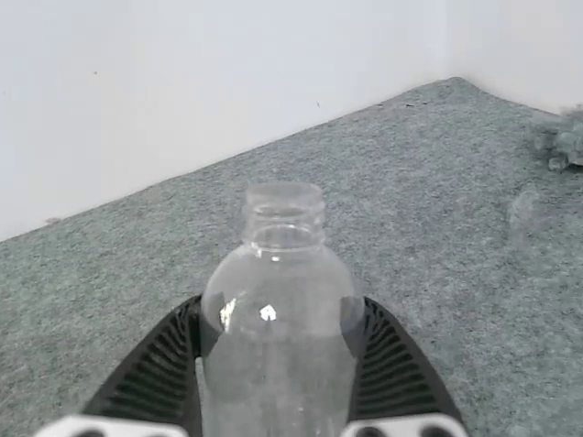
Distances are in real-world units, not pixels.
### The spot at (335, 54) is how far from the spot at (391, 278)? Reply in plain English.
The spot at (391, 278) and the spot at (335, 54) are 301 mm apart.

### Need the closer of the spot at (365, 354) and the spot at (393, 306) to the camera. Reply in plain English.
Comparing the spot at (365, 354) with the spot at (393, 306), the nearer to the camera is the spot at (365, 354).

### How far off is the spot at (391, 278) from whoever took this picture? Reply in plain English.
Looking through the camera, the spot at (391, 278) is about 272 mm away.

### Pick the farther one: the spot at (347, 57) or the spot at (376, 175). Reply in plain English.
Seen from the camera, of the spot at (347, 57) and the spot at (376, 175) the further one is the spot at (347, 57).

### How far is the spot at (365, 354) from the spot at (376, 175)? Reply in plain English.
As the crow flies, the spot at (365, 354) to the spot at (376, 175) is 276 mm.

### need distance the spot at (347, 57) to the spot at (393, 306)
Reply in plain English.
The 3D distance between the spot at (347, 57) and the spot at (393, 306) comes to 329 mm.

